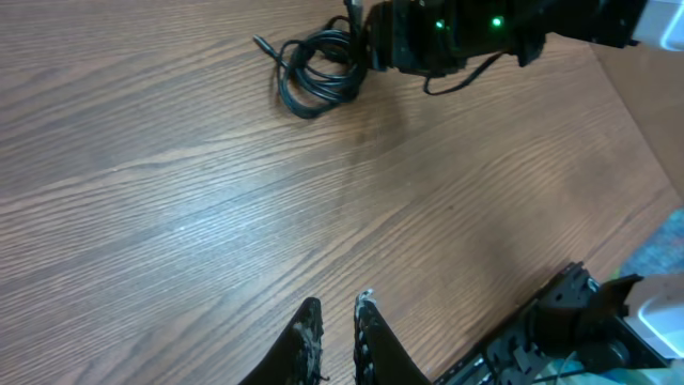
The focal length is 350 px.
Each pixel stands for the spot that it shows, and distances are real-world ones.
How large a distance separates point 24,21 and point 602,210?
87.2cm

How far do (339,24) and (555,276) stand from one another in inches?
19.98

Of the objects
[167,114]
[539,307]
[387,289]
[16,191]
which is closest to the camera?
[16,191]

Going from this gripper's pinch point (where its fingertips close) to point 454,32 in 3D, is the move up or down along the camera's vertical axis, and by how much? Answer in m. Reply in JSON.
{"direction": "up", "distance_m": 0.178}

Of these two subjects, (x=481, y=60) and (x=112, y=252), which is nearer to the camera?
(x=112, y=252)

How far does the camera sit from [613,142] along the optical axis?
0.702 metres

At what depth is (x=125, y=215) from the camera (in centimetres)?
34.0

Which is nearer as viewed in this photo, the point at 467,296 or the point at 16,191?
the point at 16,191

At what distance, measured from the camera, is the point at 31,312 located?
0.965ft

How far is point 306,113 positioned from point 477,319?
0.353 meters

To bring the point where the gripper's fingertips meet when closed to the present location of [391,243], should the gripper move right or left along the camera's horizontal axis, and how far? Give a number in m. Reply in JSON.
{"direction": "right", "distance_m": 0.063}

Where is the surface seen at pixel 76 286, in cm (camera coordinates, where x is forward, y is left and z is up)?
(31.1, 24.1, -8.4)

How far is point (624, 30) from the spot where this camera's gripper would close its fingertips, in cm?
26.8

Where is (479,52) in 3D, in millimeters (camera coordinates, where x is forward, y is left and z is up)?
(309, -122, 125)

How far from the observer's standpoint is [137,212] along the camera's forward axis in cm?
34.5

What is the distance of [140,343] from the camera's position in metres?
0.317

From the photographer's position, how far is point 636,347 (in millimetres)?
330

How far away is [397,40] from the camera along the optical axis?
343mm

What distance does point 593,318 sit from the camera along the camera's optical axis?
1.148 ft

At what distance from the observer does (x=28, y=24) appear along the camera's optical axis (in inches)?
13.96

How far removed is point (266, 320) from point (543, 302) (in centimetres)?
37.6

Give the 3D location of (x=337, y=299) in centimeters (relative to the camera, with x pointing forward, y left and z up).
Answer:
(39.8, 0.7, -12.3)

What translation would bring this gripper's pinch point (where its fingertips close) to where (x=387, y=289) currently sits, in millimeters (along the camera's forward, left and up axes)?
(330, -55, -84)

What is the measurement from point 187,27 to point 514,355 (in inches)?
22.51

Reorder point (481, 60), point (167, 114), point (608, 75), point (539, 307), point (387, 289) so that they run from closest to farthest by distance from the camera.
point (167, 114), point (387, 289), point (539, 307), point (481, 60), point (608, 75)

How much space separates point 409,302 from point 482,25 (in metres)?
0.313

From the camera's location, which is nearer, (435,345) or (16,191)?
(16,191)
